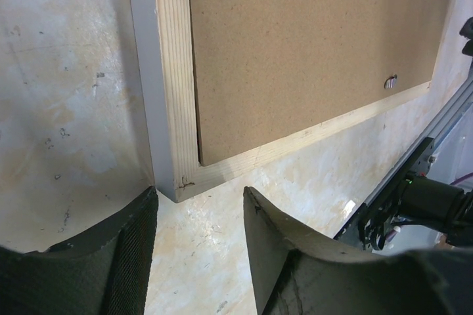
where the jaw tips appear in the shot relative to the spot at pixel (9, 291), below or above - Above
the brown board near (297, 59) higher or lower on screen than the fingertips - Higher
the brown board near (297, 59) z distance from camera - 15.7 centimeters
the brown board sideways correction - Right 5.4 centimeters
